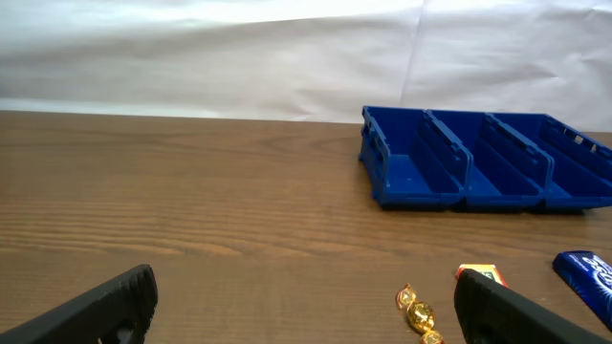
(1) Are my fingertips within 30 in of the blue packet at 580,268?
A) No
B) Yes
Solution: B
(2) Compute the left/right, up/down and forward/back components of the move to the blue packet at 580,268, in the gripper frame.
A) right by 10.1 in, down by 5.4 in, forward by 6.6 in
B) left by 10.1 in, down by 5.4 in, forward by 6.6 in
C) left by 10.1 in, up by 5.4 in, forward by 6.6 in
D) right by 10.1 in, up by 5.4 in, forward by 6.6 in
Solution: A
